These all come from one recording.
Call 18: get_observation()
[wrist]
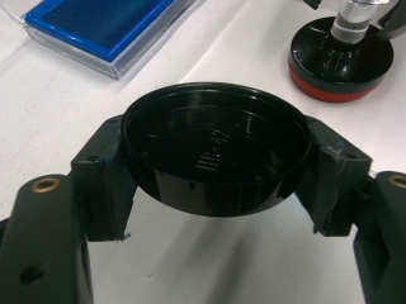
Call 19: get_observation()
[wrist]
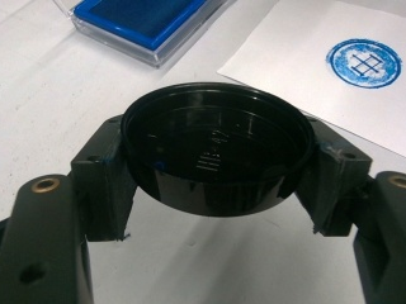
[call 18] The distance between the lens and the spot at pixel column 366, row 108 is 15.2 cm.
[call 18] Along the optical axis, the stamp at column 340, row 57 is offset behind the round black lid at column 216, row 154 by 5.4 cm.
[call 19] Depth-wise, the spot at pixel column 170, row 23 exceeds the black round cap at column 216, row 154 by 10.2 cm.
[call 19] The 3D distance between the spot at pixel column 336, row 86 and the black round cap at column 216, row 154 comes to 11.8 cm.
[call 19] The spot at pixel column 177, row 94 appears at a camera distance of 8.6 cm.
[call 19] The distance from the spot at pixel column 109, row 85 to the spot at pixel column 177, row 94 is 11.7 cm.
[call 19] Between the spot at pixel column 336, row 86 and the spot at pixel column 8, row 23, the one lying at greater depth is the spot at pixel column 8, row 23.
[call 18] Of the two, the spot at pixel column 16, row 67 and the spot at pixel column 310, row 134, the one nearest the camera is the spot at pixel column 310, row 134.
